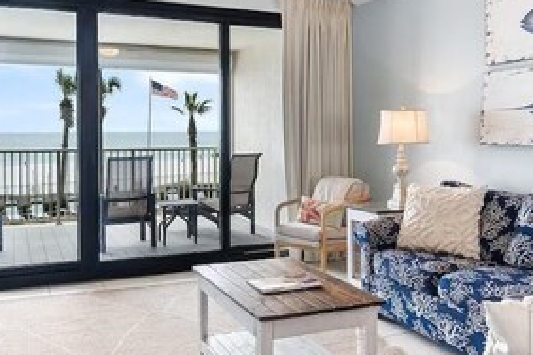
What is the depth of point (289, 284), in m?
2.612
